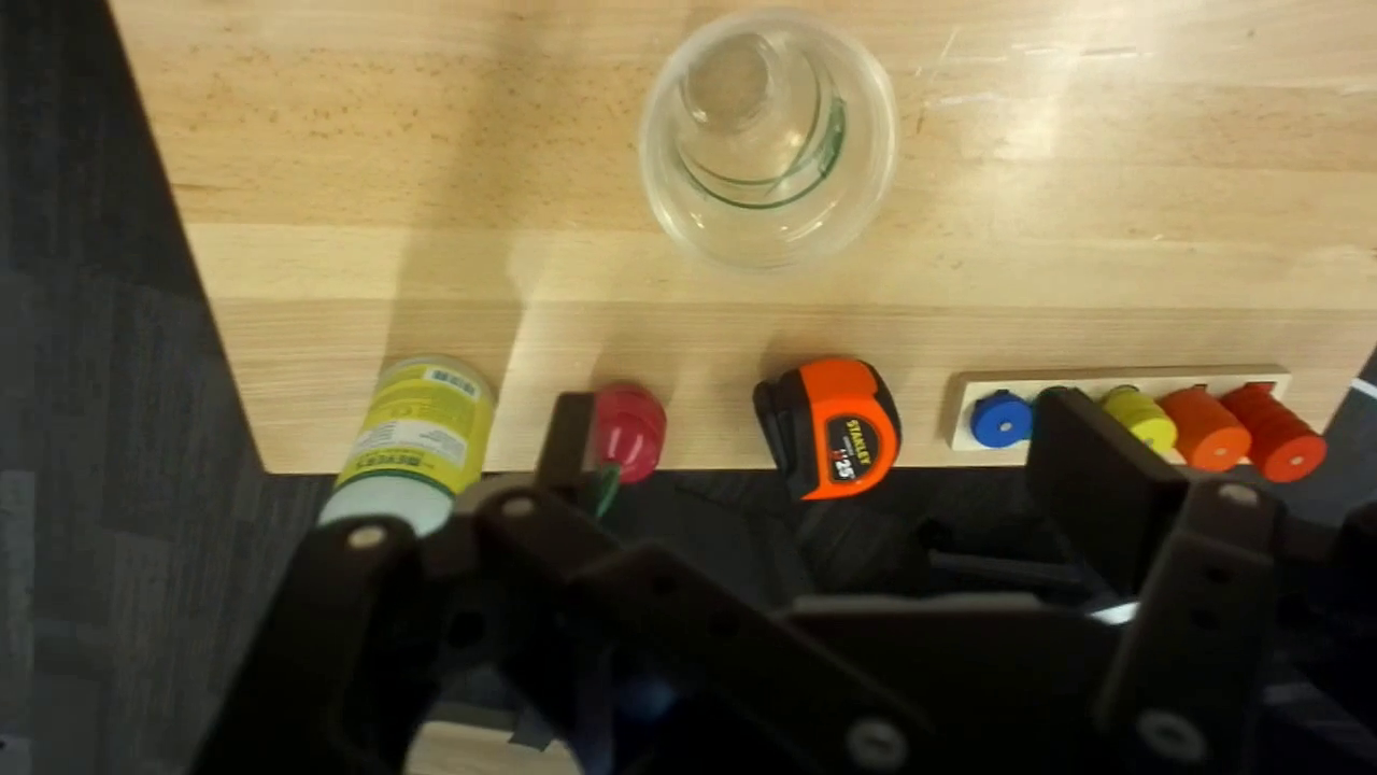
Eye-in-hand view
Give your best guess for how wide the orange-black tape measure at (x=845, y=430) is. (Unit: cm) Around 7.4 centimetres, I'd say.
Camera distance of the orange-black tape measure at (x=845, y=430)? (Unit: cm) Estimated at 44.9 centimetres.
